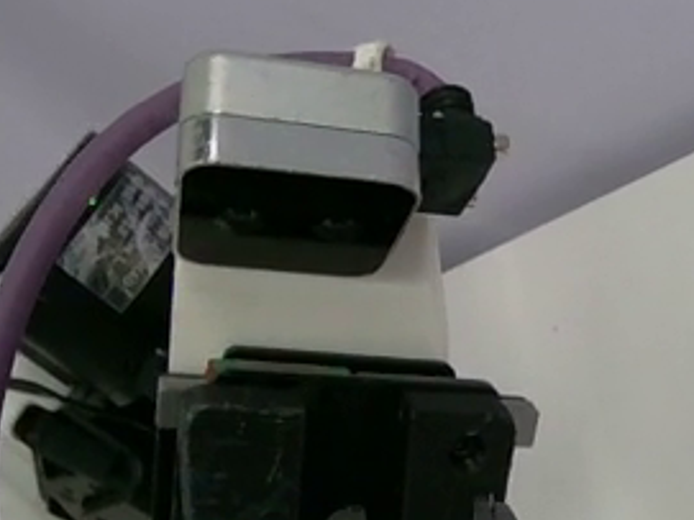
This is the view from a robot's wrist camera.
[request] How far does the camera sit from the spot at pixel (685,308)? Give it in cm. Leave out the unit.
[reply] 54.5
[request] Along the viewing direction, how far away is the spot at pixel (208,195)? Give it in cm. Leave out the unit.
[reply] 18.9
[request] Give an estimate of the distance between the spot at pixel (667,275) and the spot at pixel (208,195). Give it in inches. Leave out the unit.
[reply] 17.2
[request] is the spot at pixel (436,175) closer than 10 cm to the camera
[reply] nope
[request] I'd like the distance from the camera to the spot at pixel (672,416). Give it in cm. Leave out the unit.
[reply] 49.7
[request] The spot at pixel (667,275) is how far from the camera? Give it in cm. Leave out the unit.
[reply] 57.1
